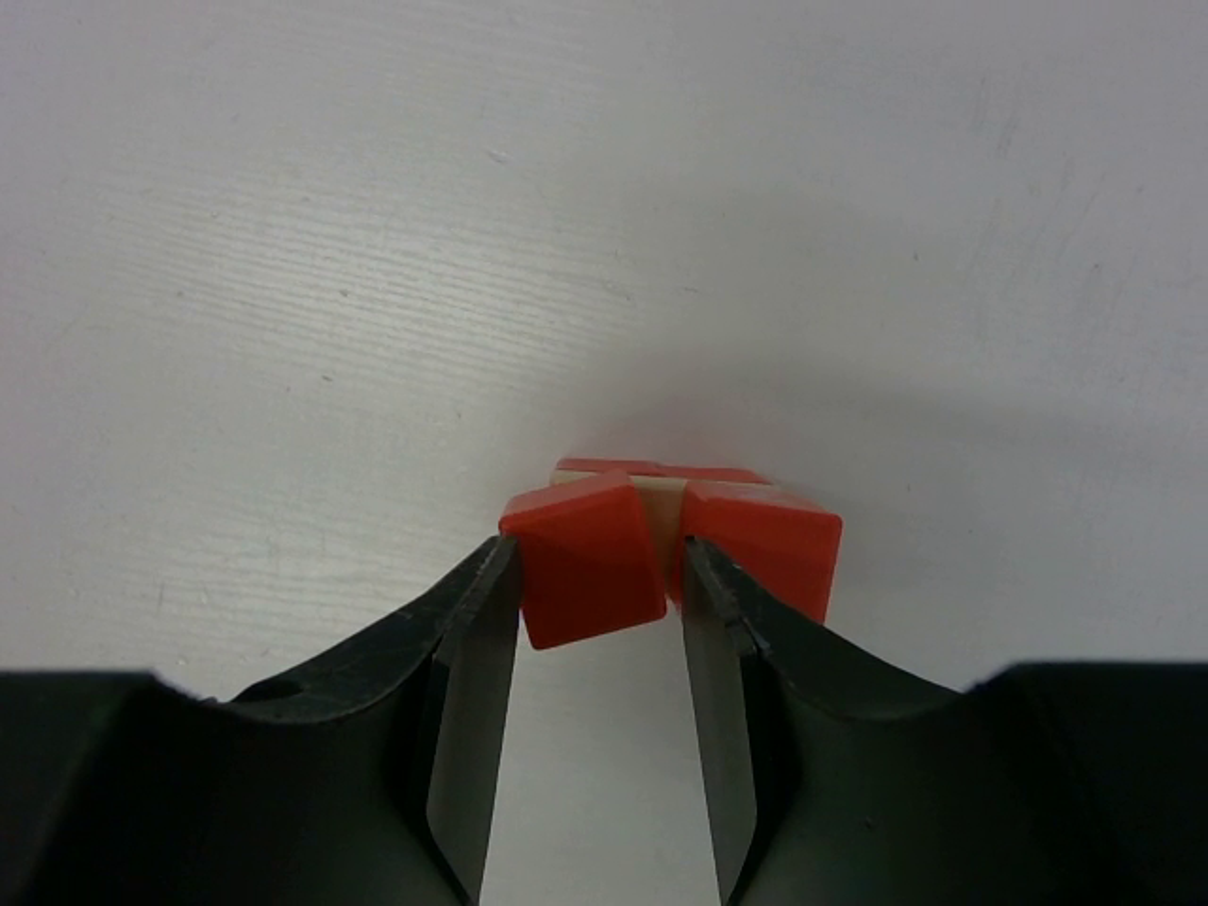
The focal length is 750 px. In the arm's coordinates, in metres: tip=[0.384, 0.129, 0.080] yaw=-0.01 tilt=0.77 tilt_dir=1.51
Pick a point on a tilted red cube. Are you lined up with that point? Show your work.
Tilted red cube: at (587, 557)
Where the gripper would land if lowered vertically: (597, 553)
Gap right in the picture ≈ -0.002 m
Gap up in the picture ≈ 0.000 m
Picture right, in the arm's axes = (cos(yaw), sin(yaw)) = (cos(-0.01), sin(-0.01)) = (1.000, -0.010)
Picture up, in the arm's axes = (-sin(yaw), cos(yaw)) = (0.010, 1.000)
Move = gap right × picture right + gap up × picture up = -0.002 × (1.000, -0.010) + 0.000 × (0.010, 1.000) = (-0.002, 0.000) m
Goal = tip + move = (0.384, 0.129) + (-0.002, 0.000) = (0.382, 0.129) m
Distance to move = √((-0.002)² + 0.000²) = 0.002 m
Lined up (within 0.02 m)? 0.002 < 0.02, so yes
